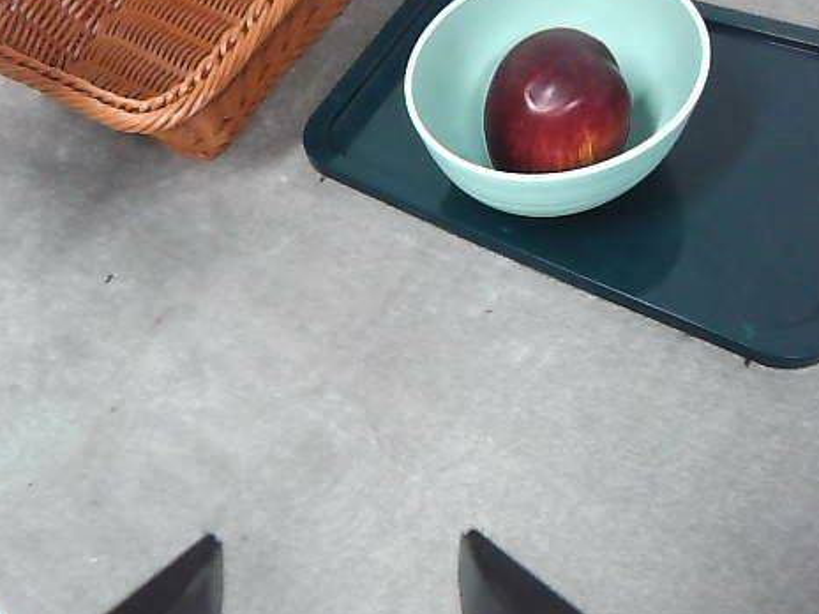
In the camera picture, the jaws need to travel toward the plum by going up.
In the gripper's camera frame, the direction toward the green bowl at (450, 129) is up.
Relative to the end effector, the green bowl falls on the right.
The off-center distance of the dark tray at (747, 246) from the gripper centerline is 6.6 inches to the right.
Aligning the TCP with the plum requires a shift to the right.
